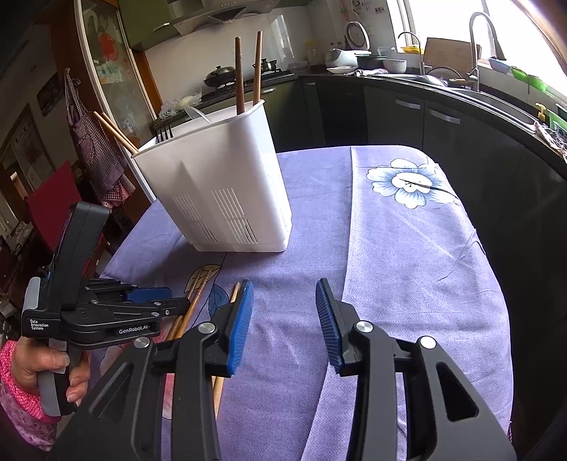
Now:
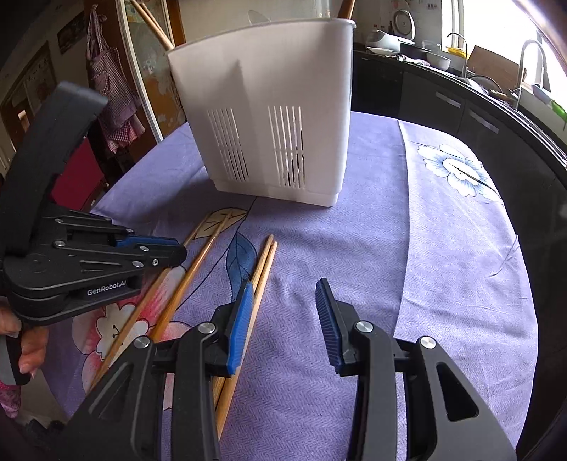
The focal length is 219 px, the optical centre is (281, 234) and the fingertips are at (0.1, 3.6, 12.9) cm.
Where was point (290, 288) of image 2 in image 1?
[253, 321]
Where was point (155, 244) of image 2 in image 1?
[163, 299]
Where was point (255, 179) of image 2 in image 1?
[221, 241]
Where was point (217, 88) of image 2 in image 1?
[174, 181]
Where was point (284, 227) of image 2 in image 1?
[246, 275]
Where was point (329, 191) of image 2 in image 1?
[276, 241]
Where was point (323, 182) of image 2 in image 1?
[268, 236]
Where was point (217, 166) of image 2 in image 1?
[192, 234]
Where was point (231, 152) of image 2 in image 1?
[198, 224]
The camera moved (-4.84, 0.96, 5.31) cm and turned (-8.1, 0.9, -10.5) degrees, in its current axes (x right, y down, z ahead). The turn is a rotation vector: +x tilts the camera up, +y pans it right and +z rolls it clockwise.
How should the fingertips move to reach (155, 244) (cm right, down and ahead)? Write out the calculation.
Match in image 1: (163, 299)
Lens distortion: too large to triangulate
Depth by eye ~ 14.3 cm
Right of the camera ~ -9.4 cm
Down from the camera ~ 0.8 cm
From the fingertips = (right, down, depth) - fingertips = (-9.4, 0.8, 14.3) - (0.1, 3.6, 12.9) = (-9.5, -2.8, 1.4) cm
Between the fingers? no
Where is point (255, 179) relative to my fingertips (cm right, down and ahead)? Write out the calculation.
Match in image 1: (221, 241)
Lens distortion: small
With the camera's turn undone = (221, 241) rotated by (8.1, -0.9, 10.5) degrees = (219, 199)
Parallax in x = 219 - 255 = -36 px
Pixels from centre = 219 - 281 = -62 px
Depth = (focal length * move right - pixels from centre * move ahead) / parallax = (219 * (-4.84) - (-62) * 5.31) / (-36) = (-1059.96 - (-329.22)) / (-36) = -730.74 / (-36) = 20.3 cm
Right of the camera = (x - centre x) * depth / focal length = (255 - 281) * 20.3 / 219 = -2.4 cm
Down from the camera = (y - centre y) * depth / focal length = (179 - 234) * 20.3 / 219 = -5.1 cm
From the fingertips = (right, down, depth) - fingertips = (-2.4, -5.1, 20.3) - (0.1, 3.6, 12.9) = (-2.5, -8.7, 7.4) cm
Between the fingers? no
